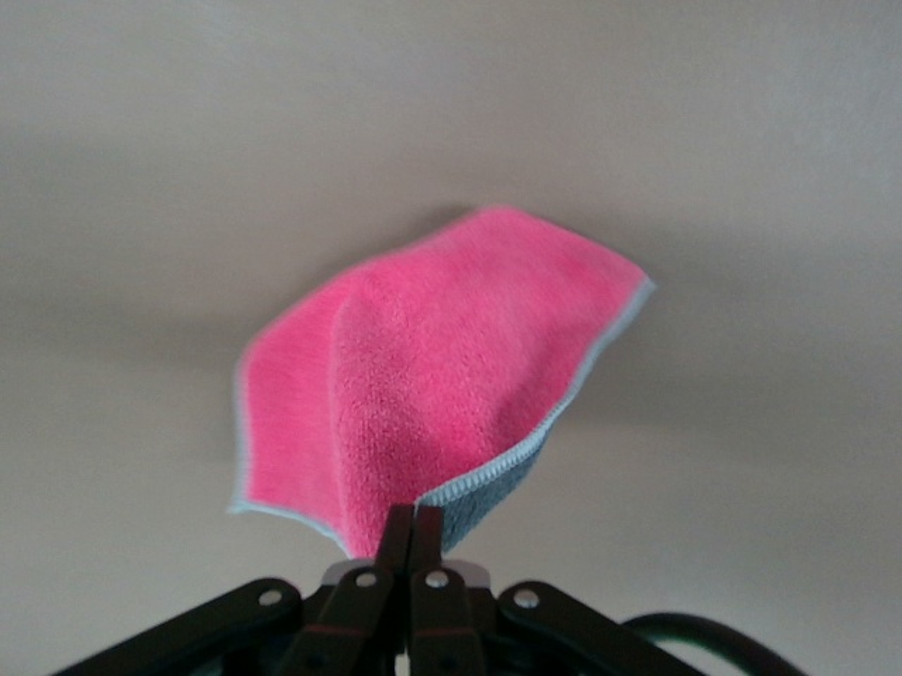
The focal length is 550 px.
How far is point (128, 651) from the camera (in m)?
0.09
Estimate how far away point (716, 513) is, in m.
0.39
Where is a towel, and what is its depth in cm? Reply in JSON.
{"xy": [415, 383], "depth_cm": 24.5}
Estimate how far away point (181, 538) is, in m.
0.41
